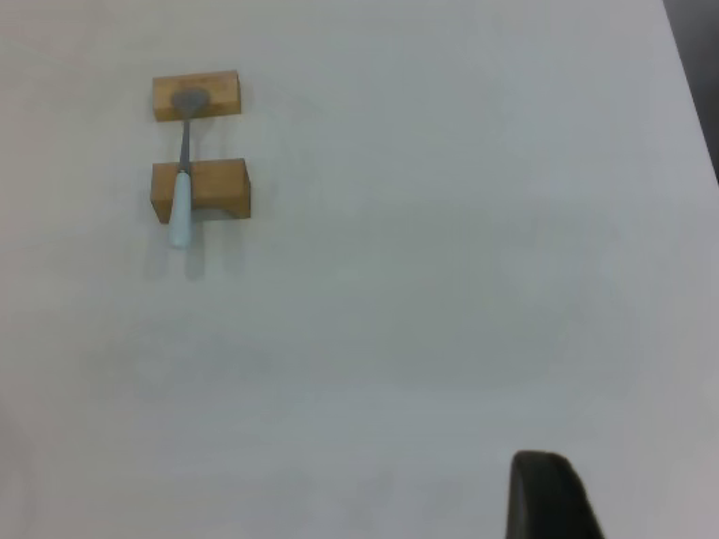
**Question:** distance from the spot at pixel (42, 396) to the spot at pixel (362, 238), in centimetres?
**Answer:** ~22.3 centimetres

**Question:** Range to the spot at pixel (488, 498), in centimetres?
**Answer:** ~46.9 centimetres

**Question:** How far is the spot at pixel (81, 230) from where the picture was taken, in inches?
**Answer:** ~21.9 inches

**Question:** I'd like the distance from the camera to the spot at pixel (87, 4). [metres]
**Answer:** ~0.658 metres

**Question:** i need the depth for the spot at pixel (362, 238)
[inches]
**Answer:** ~21.8 inches

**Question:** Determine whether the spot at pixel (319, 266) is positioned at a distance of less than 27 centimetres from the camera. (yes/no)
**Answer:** no

